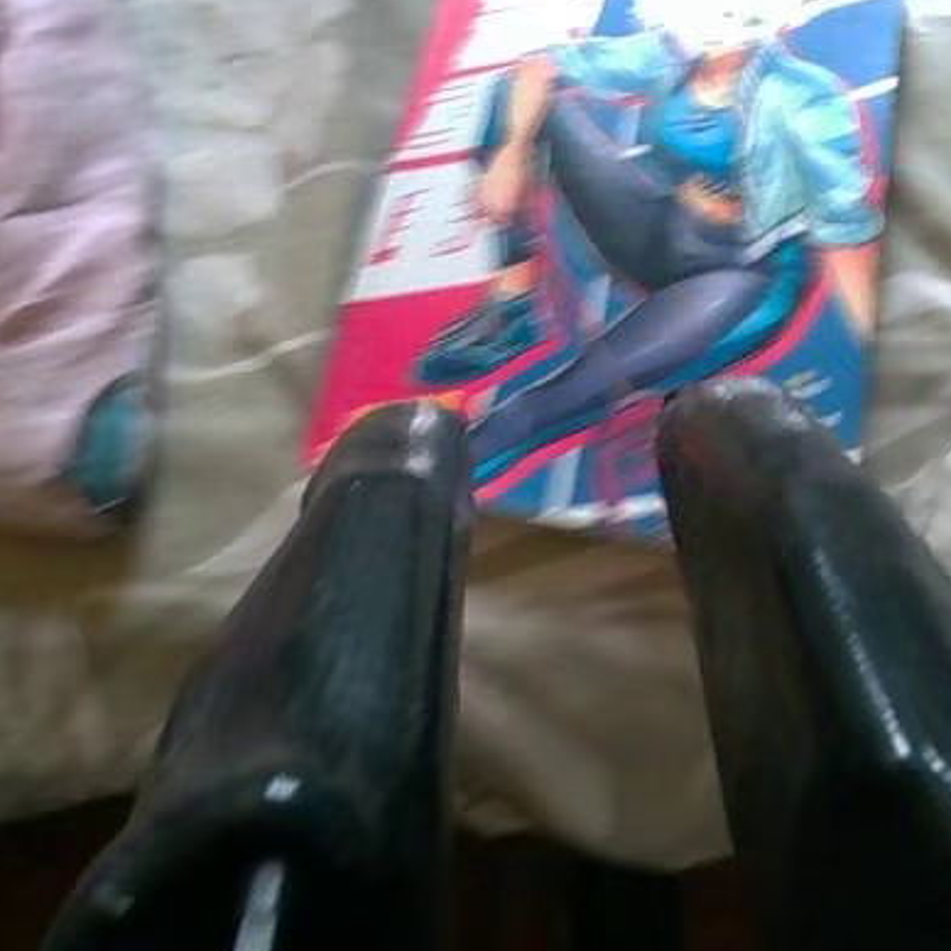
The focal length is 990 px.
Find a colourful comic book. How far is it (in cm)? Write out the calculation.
Position in the image: (631, 189)
Opposite edges: (378, 185), (878, 237)
Span in the image = √((878 − 378)² + (237 − 185)²) = 503 px
Physical span ≈ 14.4 cm
Distance from the camera = focal length × physical span / span in the image = 990 × 14.4 / 503 = 28.3 cm
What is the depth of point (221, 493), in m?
0.283
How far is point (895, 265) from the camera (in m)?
0.286
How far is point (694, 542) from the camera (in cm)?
8.9
